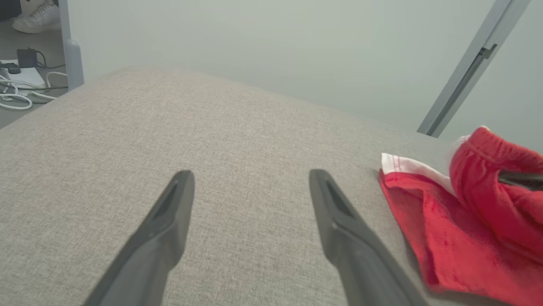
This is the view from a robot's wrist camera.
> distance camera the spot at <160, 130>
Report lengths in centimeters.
30.0 cm.
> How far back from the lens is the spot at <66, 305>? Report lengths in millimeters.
151 mm.
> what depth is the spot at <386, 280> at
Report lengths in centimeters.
6.5 cm.
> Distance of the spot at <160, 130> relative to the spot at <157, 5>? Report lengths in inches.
21.1 in.
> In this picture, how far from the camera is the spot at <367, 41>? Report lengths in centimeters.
68.4 cm.
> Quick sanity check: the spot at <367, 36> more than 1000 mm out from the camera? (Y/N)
N.
